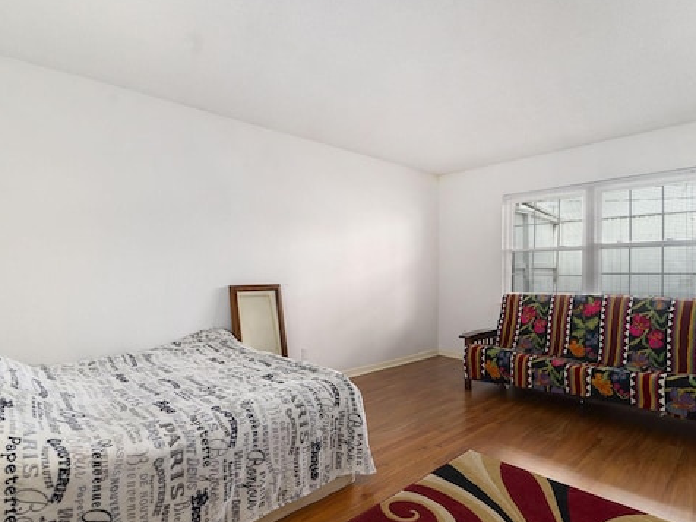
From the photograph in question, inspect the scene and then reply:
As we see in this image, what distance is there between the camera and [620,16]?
7.14ft

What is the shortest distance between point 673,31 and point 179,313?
3.57 meters

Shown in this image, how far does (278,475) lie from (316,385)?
1.61 ft

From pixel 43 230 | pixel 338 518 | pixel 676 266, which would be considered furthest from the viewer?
pixel 676 266

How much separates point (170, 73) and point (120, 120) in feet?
1.74

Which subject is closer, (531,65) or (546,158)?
(531,65)

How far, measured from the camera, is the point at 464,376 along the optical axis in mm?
4200

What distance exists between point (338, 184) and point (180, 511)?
3345 millimetres

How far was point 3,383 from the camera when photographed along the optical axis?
1.62 metres

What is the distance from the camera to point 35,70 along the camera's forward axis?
7.83ft

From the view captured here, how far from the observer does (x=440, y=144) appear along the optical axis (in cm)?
420

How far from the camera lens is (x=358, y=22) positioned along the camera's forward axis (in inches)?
83.2

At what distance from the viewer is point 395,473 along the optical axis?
7.53 feet

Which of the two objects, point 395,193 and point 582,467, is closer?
point 582,467

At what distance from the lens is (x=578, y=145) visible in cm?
439

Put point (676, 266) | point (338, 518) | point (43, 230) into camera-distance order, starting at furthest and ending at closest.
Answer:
point (676, 266) → point (43, 230) → point (338, 518)

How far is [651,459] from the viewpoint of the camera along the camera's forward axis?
8.47 ft

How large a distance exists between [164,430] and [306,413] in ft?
2.31

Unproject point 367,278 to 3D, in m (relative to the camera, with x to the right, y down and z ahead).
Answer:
(0.20, 0.20, 4.53)

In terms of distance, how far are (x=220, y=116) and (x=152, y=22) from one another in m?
1.27

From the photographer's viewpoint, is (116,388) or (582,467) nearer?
(116,388)

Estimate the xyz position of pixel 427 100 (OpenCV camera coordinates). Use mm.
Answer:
(594, -1233, 3133)

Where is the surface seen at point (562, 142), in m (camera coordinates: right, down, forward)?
(2.15, -1.20, 4.27)
